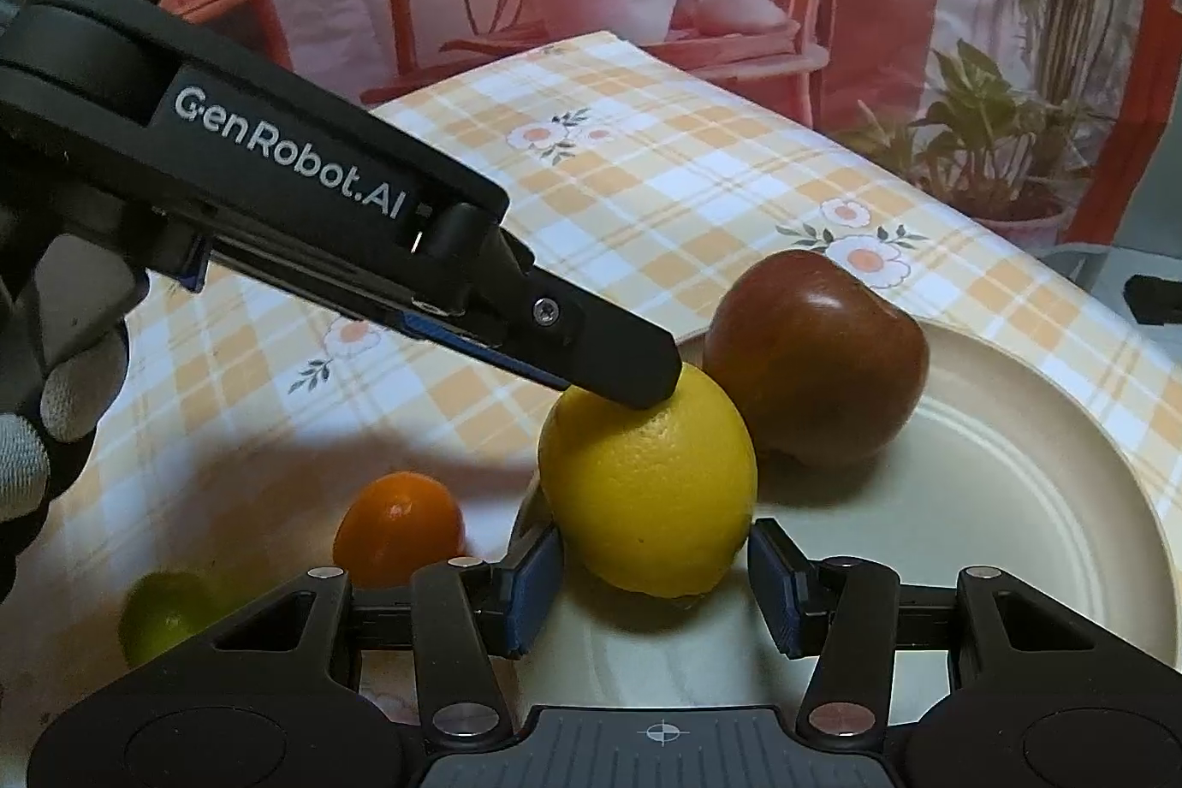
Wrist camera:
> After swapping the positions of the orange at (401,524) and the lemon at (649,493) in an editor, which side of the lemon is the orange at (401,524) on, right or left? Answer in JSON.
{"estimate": "right"}
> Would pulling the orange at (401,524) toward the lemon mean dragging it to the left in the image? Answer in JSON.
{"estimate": "no"}
